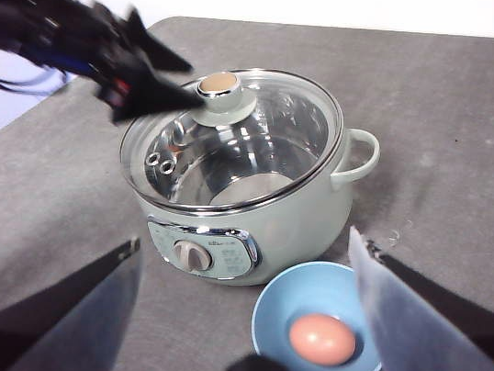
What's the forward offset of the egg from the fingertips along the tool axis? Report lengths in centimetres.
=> 16.8 centimeters
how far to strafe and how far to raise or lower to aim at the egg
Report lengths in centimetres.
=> Right by 6.2 centimeters and down by 19.7 centimeters
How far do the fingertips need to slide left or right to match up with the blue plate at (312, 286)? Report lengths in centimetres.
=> Right by 6.2 centimeters
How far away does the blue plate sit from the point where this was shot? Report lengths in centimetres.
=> 40.2 centimeters
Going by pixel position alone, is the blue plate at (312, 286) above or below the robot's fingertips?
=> Below
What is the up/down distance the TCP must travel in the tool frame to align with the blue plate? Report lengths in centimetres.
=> Down by 18.0 centimeters
